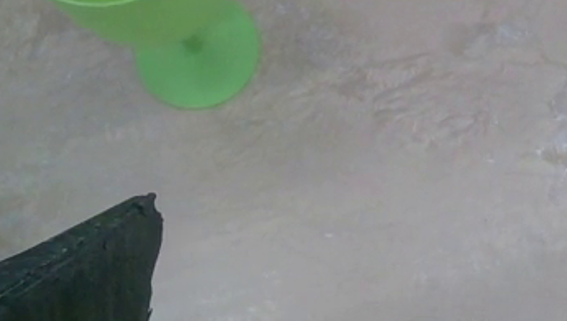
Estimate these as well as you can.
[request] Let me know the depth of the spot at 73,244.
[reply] 12.2 cm
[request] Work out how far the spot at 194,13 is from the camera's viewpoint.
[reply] 31.7 cm
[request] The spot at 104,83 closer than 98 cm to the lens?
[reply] yep
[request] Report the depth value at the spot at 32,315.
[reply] 10.4 cm
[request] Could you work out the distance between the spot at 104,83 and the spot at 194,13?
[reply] 14.7 cm
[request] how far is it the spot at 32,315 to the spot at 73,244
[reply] 1.9 cm
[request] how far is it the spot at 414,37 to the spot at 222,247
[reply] 17.0 cm
